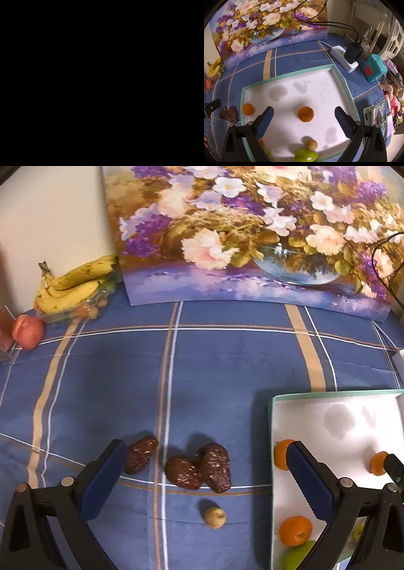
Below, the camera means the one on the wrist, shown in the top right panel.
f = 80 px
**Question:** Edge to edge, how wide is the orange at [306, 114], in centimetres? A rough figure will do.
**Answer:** 4 cm

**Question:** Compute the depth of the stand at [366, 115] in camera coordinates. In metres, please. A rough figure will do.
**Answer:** 0.16 m

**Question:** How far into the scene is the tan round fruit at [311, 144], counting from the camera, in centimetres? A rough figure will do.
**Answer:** 12 cm

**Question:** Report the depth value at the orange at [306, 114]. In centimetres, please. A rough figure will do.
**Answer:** 15 cm

